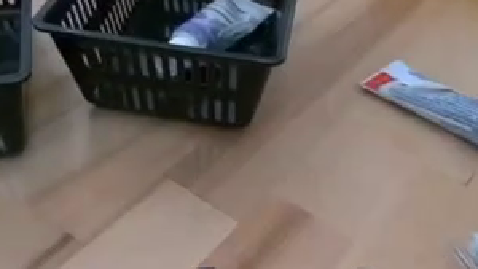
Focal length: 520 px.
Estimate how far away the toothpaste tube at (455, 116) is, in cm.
26.0
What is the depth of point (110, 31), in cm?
29.4
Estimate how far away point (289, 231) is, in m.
0.229
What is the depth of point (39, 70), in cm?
28.8
